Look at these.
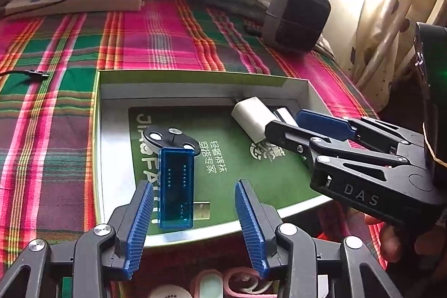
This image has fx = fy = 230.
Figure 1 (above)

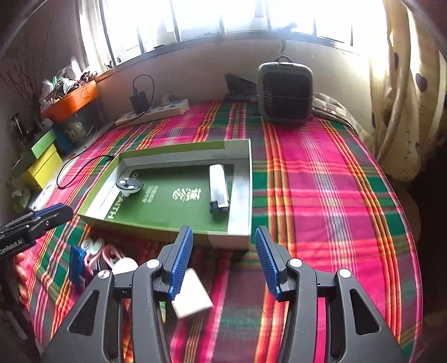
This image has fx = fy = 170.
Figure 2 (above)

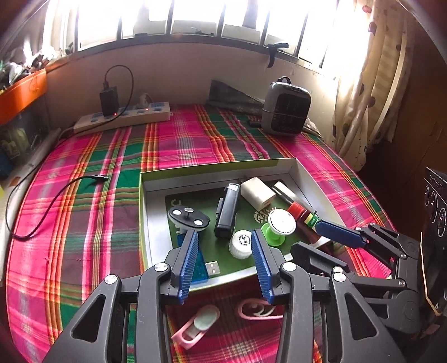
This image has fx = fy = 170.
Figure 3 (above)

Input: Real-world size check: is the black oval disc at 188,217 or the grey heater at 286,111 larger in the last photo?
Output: The grey heater
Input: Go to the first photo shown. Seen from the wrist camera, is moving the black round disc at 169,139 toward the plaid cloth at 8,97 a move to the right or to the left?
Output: Left
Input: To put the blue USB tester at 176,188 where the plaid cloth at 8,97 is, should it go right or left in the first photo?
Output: Left
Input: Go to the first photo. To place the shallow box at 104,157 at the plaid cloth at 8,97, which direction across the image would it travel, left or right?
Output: Left
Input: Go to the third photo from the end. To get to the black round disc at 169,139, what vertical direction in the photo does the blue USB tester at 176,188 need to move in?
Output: Up
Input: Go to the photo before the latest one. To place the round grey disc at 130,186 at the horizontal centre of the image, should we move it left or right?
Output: Right
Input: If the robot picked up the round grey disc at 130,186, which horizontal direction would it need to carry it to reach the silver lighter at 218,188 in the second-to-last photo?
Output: Right
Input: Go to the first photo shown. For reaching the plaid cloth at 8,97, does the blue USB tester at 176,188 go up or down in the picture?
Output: Up
